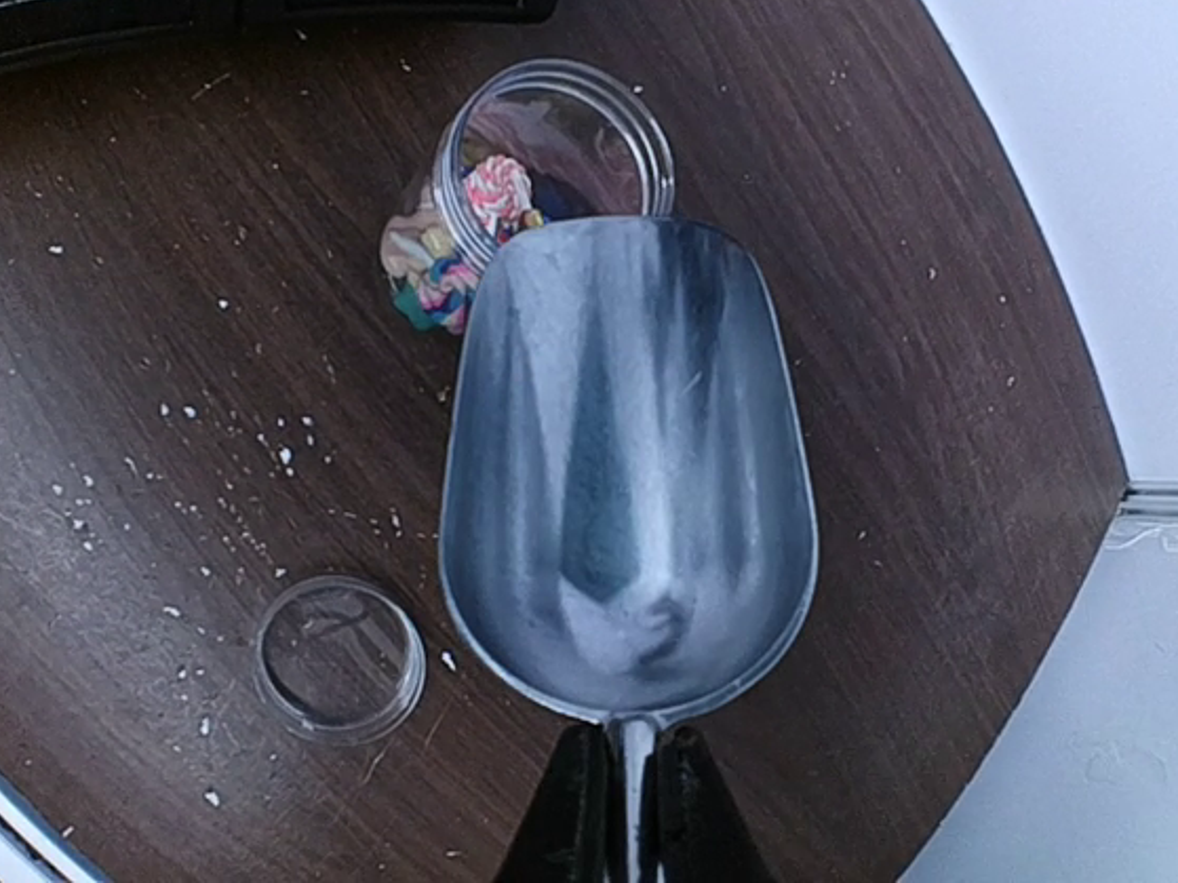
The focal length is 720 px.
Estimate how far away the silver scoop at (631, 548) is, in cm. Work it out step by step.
Actual size ≈ 5.7 cm
Opposite edges: (441, 548), (816, 548)
Apparent size = 816 - 441 = 375 px
Distance = focal length * actual size / apparent size = 720 * 5.7 / 375 = 10.9 cm
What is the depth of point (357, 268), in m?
0.264
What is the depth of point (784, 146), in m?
0.373
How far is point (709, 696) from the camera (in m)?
0.090
